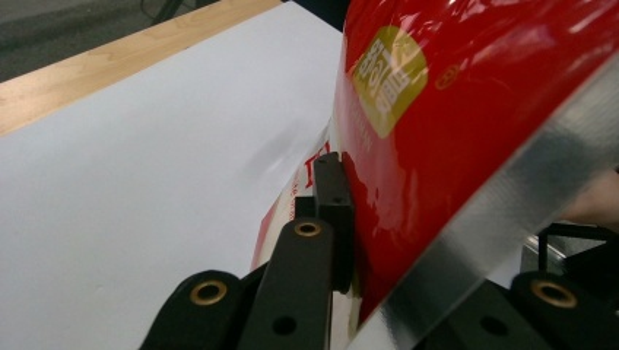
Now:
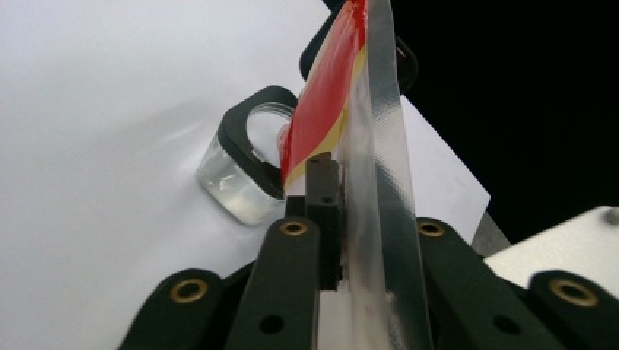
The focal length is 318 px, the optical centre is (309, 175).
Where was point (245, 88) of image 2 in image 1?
[307, 118]
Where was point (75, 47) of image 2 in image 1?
[186, 121]
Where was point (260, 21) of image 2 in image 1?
[299, 62]
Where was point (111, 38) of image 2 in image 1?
[205, 108]
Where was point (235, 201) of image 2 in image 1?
hidden
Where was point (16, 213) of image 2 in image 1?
[195, 245]
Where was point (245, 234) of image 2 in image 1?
hidden
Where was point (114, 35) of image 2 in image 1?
[207, 105]
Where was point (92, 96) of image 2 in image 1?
[209, 153]
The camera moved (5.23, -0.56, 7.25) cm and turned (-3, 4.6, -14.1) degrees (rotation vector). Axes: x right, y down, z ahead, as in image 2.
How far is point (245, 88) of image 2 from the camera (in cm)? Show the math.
Match in image 1: (307, 118)
Lens distortion: small
Corrected for the turn = (307, 118) rotated by (3, -4.6, 14.1) degrees = (298, 99)
Disparity in x = 298 - 245 = 53 px
Pixels from centre = 298 - 309 = -11 px
Depth = (focal length * move right - pixels from centre * move ahead) / disparity = (318 * 5.23 - (-11) * 7.25) / 53 = (1663.14 - (-79.75)) / 53 = 1742.89 / 53 = 32.9 cm
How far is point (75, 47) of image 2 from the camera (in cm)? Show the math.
Match in image 1: (186, 121)
Lens distortion: small
Corrected for the turn = (186, 121) rotated by (3, -4.6, 14.1) degrees = (174, 69)
Disparity in x = 174 - 75 = 99 px
Pixels from centre = 174 - 309 = -135 px
Depth = (focal length * move right - pixels from centre * move ahead) / disparity = (318 * 5.23 - (-135) * 7.25) / 99 = (1663.14 - (-978.75)) / 99 = 2641.89 / 99 = 26.7 cm
